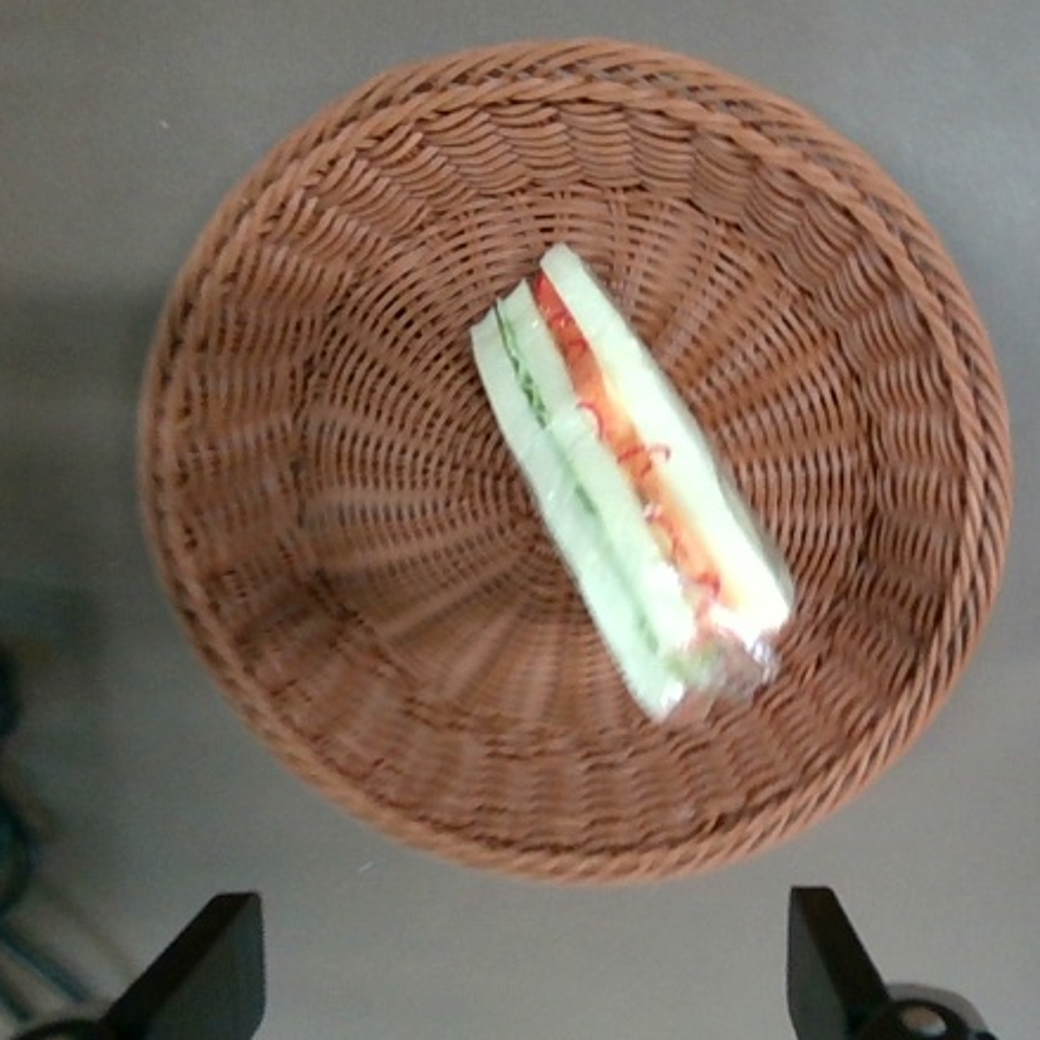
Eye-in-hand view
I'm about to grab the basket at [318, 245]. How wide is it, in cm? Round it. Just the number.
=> 29
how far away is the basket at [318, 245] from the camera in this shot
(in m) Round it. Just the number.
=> 0.30
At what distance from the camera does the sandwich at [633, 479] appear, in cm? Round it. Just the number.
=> 26
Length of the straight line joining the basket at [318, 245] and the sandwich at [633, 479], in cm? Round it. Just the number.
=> 14
